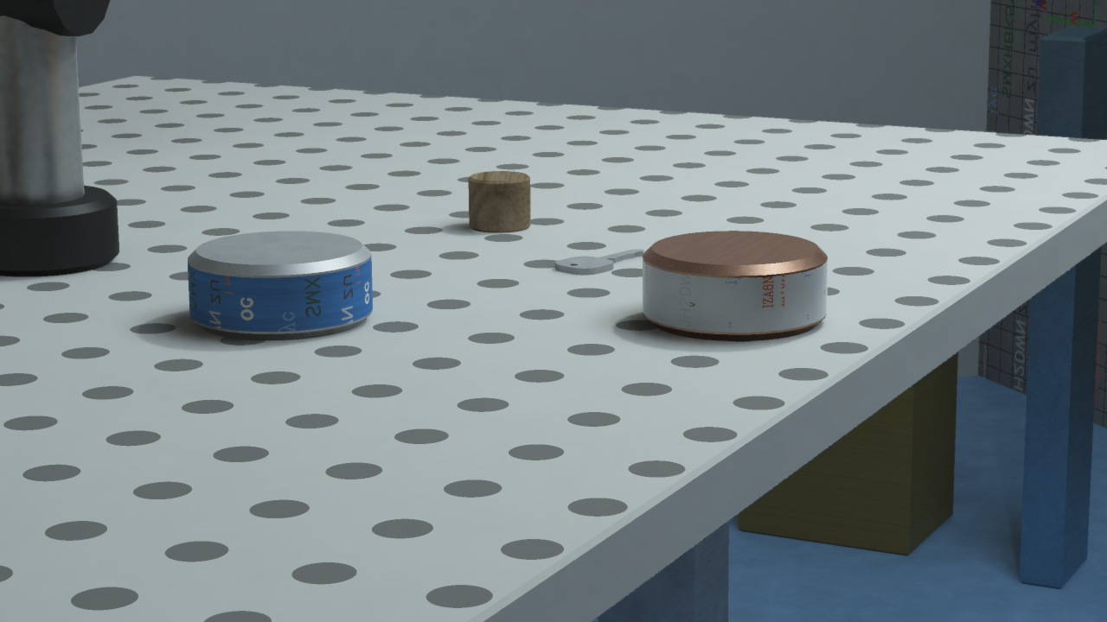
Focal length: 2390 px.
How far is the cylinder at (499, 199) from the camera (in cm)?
133.2
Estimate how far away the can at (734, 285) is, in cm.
109.1
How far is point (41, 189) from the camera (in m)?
1.221
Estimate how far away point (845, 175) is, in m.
1.480
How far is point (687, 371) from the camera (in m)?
1.024
